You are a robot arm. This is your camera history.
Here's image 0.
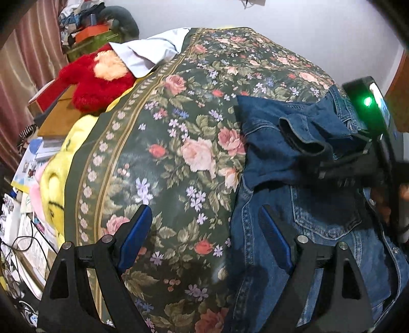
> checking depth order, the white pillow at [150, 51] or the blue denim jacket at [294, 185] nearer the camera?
the blue denim jacket
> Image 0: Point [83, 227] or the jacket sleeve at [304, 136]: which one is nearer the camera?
point [83, 227]
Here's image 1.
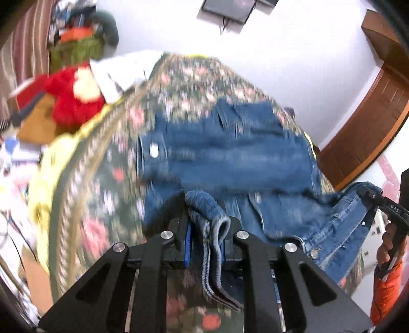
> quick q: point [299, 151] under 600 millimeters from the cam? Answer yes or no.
yes
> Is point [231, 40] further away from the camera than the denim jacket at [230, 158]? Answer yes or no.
yes
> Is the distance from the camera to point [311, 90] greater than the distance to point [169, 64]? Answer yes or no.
yes
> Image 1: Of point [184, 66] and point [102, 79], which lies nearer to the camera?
point [102, 79]
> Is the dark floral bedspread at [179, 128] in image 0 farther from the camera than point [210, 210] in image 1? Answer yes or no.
yes
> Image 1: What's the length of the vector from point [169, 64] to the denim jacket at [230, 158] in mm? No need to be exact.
~532 millimeters
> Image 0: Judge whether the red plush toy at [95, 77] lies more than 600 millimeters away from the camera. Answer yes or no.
no
